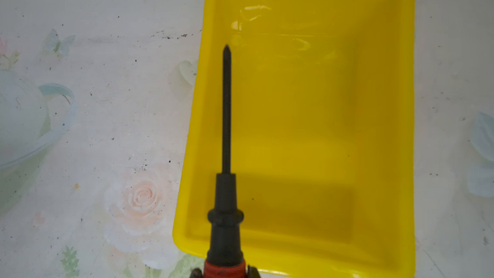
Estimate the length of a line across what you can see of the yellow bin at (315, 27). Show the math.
Real span ≈ 17.5 cm
Edge pixels: (190, 120), (413, 127)
Span in the image = √((413 − 190)² + (127 − 120)²) = 223 px
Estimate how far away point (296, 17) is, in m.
0.234
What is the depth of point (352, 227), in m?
0.226
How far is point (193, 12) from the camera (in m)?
0.286
